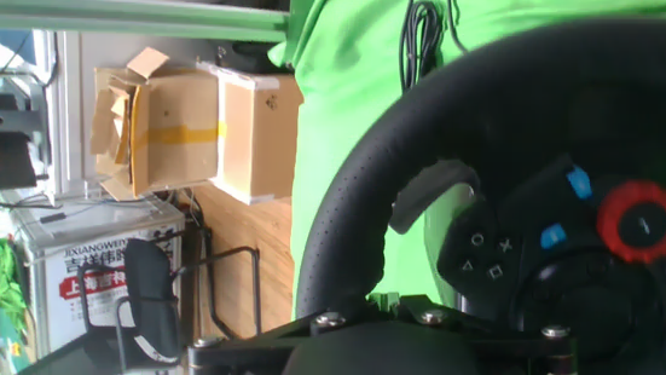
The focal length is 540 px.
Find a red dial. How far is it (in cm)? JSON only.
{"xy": [641, 213], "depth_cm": 24.0}
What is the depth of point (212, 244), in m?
3.144
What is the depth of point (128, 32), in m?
0.471
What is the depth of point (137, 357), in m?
2.635
